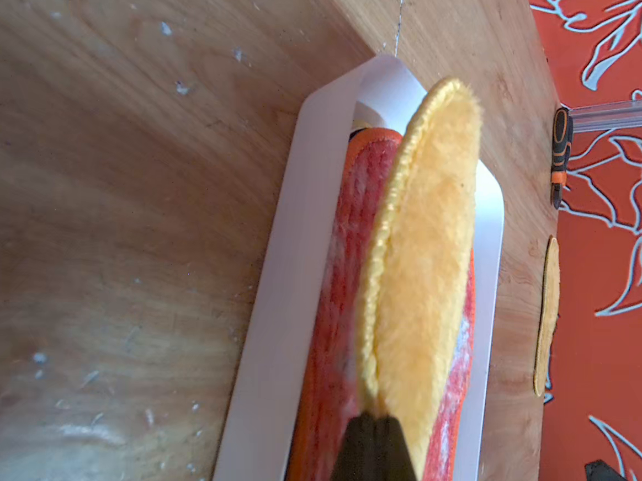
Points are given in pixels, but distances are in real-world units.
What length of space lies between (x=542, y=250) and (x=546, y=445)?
33.7cm

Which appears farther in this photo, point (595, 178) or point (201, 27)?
point (595, 178)

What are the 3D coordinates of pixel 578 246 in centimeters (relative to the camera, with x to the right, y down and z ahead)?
(49.3, 1.2, 65.1)

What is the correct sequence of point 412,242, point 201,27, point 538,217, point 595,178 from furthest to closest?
point 595,178 → point 538,217 → point 201,27 → point 412,242

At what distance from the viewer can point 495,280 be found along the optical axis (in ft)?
0.846

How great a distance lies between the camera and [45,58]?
0.106m

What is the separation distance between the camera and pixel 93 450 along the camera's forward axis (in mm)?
120

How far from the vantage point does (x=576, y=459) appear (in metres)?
0.587

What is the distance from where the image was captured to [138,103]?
12.2 cm

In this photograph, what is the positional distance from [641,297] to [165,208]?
74.9cm

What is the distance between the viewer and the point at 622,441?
55.1 centimetres

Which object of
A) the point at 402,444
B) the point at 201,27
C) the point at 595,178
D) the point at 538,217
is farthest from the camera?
the point at 595,178

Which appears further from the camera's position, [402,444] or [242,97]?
[242,97]

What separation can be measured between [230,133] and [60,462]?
107mm

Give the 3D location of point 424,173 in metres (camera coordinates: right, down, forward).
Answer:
(0.034, -0.020, 0.115)

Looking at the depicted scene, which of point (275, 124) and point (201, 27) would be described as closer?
point (201, 27)

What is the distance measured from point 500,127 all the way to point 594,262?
42.8 cm

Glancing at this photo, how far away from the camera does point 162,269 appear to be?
0.131 metres

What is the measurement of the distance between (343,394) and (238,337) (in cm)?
4.7

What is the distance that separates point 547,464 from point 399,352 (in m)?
0.716

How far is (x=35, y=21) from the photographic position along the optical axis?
0.104 meters

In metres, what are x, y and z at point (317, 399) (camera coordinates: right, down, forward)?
(0.000, 0.052, 0.134)

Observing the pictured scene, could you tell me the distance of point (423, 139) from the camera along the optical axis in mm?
114
